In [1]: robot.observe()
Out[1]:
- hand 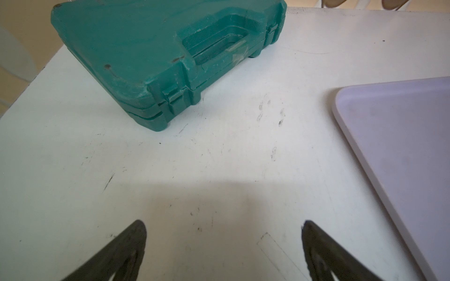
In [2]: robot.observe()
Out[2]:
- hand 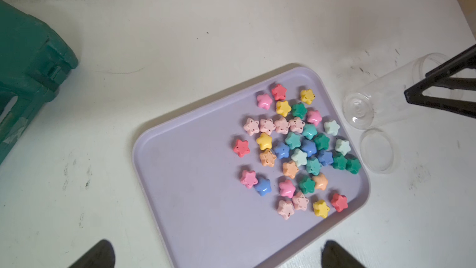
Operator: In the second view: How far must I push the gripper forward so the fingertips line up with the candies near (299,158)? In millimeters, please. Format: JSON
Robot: {"answer_mm": 193}
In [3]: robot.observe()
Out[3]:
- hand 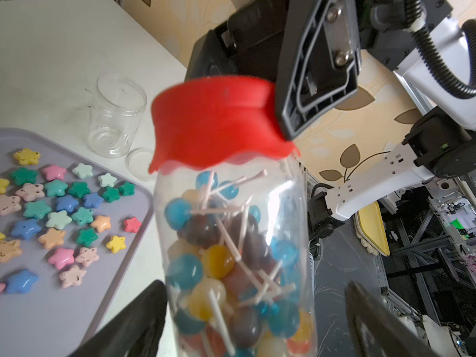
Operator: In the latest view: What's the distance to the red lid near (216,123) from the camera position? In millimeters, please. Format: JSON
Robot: {"answer_mm": 77}
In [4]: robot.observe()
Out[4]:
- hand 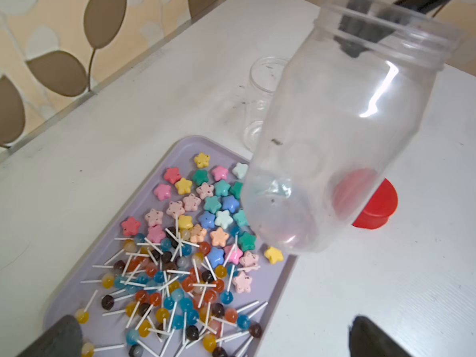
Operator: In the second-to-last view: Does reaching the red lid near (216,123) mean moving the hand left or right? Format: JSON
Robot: {"answer": "left"}
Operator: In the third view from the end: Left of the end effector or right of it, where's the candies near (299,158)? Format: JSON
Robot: {"answer": "right"}
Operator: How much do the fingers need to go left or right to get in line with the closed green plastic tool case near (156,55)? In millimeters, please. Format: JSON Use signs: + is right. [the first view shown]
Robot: {"right_mm": -62}
